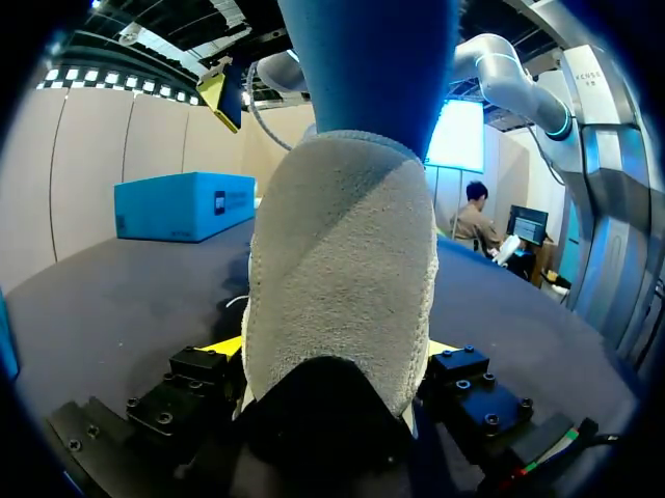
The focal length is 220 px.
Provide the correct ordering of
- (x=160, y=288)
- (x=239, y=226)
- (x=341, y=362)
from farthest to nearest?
(x=239, y=226), (x=160, y=288), (x=341, y=362)

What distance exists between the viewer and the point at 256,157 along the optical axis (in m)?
2.403

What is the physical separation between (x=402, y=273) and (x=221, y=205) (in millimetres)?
504

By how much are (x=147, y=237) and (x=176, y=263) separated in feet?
0.715

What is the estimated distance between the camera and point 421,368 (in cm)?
7.2

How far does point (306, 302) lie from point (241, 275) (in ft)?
0.708

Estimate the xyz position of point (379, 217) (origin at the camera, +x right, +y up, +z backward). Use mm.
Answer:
(15, 12, -67)

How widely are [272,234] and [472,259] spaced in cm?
47.0

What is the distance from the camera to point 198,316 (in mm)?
164

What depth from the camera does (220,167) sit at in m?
2.255

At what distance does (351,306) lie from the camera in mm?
70

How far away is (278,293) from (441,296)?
0.231m

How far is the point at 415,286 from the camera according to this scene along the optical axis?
0.235 feet

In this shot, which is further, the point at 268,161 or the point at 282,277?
the point at 268,161

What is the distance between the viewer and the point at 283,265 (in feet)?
0.229

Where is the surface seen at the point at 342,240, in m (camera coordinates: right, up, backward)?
(0.004, 0.005, -0.072)

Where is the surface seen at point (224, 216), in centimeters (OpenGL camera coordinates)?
(-26.0, 9.4, -49.2)

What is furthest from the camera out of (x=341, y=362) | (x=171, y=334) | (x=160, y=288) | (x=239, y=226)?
(x=239, y=226)

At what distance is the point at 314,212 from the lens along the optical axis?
6.7 cm

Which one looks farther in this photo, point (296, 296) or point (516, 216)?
point (516, 216)

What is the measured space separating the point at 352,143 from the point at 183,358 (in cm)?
10.5

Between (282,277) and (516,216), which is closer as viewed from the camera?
(282,277)

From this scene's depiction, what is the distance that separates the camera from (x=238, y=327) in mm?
163
